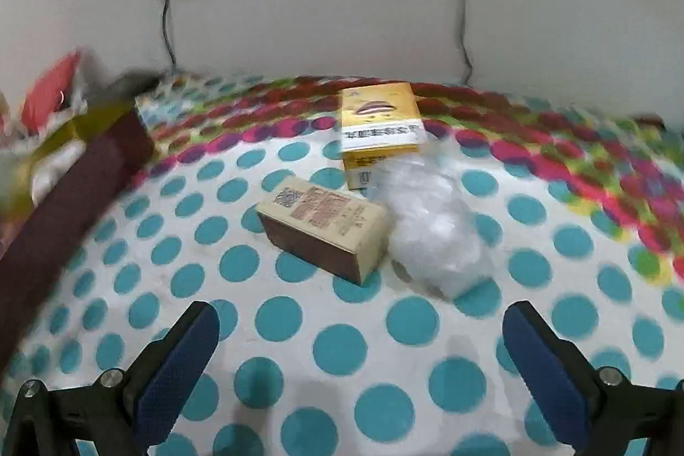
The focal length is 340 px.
Operator: I'd like the real length of the beige carton at (324, 226), please.
Robot: roughly 0.067 m
Operator: For my lab report, what is the width of the beige carton at (324, 226)?
Robot: roughly 0.040 m
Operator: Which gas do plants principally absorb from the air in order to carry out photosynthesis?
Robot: Plants principally absorb carbon dioxide for photosynthesis.
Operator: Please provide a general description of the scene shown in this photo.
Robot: Two small boxes, one yellow and one beige and brown, rest beside a crumpled piece of translucent plastic on a white surface covered with teal dots and a band of multicoloured dots. A dark-edged container with some items inside is partly visible at the left, and a pale wall stands behind. The two jaws of a gripper appear at the lower edges of the view.
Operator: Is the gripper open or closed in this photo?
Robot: The gripper is open.
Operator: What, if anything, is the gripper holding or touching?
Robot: It is not holding anything.
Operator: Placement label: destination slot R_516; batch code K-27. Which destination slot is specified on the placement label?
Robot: Slot R_516
